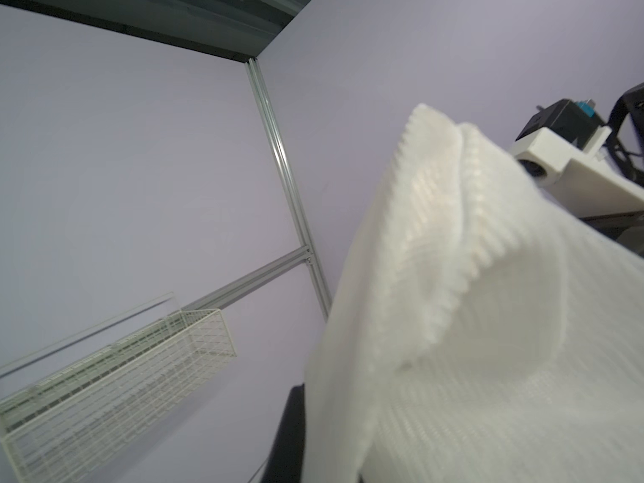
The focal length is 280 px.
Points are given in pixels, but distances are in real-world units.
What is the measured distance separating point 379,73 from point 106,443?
0.834 metres

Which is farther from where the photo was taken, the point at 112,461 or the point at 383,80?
the point at 383,80

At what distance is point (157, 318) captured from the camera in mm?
538

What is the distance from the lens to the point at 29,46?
46.2 centimetres

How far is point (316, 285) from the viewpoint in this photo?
2.999 feet

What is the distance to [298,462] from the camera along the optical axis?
0.064m

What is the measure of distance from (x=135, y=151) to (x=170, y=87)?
184 mm

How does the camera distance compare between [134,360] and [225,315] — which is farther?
[225,315]

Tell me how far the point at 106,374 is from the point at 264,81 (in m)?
0.758

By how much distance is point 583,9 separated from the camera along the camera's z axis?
0.461m

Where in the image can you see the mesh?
(486,343)

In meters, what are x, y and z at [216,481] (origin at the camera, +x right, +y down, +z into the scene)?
(-0.215, 0.456, 0.573)

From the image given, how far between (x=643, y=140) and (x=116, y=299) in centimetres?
68.2

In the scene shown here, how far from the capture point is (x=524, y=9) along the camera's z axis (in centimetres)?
49.5

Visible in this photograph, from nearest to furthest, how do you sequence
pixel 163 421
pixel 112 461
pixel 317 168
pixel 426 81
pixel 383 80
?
pixel 112 461 → pixel 163 421 → pixel 426 81 → pixel 383 80 → pixel 317 168

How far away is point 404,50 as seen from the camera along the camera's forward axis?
1.990 ft

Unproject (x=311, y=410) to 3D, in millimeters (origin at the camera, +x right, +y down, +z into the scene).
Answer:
(-3, 44, 79)

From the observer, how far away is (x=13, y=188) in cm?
41.7
